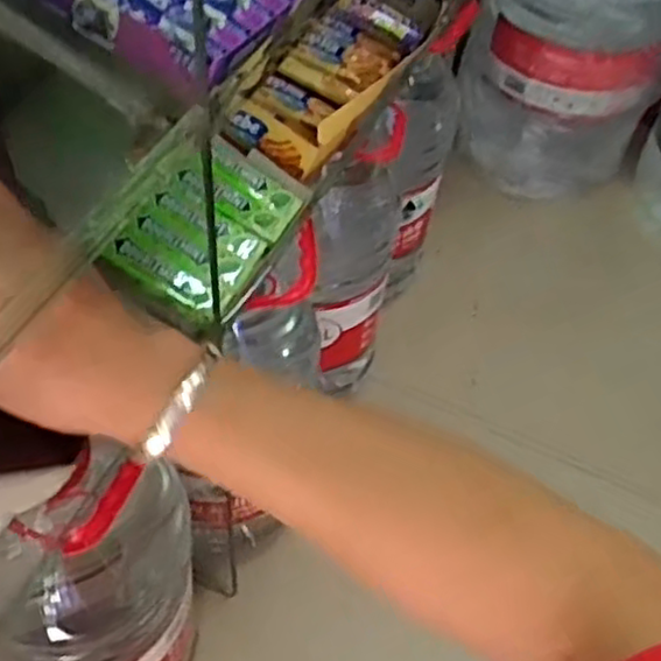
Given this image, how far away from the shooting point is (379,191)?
0.696 metres

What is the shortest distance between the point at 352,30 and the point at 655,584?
1.422 feet

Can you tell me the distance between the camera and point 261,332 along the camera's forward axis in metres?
0.575

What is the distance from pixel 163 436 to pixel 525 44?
78.0 cm

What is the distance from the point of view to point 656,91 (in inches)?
40.49

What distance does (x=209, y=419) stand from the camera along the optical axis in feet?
1.073

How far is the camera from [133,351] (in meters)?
0.348

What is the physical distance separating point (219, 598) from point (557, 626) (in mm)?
481

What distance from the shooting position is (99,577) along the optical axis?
1.597 feet

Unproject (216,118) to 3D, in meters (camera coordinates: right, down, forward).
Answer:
(-0.045, -0.083, 0.319)

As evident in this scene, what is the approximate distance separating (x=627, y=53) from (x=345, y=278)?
0.460 metres

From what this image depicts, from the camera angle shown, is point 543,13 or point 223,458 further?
point 543,13

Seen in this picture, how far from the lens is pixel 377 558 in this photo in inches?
12.43

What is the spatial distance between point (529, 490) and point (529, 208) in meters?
0.848

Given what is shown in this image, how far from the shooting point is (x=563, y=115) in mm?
1009

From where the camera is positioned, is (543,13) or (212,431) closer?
(212,431)

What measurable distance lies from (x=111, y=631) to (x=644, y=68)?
2.740 ft

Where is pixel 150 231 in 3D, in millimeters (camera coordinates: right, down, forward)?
(-98, -54, 445)

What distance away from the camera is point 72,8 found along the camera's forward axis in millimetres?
302

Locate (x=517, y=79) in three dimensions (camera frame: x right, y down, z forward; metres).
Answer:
(0.223, -0.302, 0.998)
